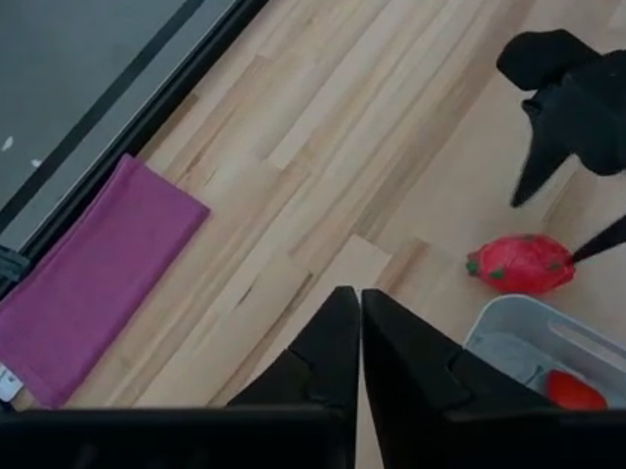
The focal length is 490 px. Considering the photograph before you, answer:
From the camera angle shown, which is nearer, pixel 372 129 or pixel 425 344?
pixel 425 344

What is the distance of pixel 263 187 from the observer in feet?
1.554

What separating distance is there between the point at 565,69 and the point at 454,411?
297 mm

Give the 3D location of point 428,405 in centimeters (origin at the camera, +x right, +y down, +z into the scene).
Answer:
(1.5, 2.2, 6.2)

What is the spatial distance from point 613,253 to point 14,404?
1.762 ft

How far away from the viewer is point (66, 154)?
167.5 centimetres

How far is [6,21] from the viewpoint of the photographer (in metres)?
1.996

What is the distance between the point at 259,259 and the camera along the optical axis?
17.62 inches

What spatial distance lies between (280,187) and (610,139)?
0.298m

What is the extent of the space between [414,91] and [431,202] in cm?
12.2

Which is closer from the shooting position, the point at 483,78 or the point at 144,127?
the point at 483,78

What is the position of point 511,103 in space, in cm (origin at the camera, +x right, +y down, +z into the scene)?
(18.8, -12.4, 45.4)

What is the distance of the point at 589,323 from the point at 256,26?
0.452 m

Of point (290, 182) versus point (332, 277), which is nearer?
point (332, 277)

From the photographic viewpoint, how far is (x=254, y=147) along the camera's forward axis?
1.615ft

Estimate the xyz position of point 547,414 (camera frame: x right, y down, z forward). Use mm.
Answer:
(18, 14, 36)

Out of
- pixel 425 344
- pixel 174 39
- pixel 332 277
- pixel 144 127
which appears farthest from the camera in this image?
pixel 174 39

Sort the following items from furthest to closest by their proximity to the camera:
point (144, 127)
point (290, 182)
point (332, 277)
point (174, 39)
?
1. point (174, 39)
2. point (144, 127)
3. point (290, 182)
4. point (332, 277)

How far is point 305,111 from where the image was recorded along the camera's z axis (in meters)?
0.496

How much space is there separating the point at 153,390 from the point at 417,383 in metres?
0.405

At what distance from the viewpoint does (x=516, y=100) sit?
0.454 meters

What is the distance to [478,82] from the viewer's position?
1.541 feet

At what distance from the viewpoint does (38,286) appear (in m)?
0.464
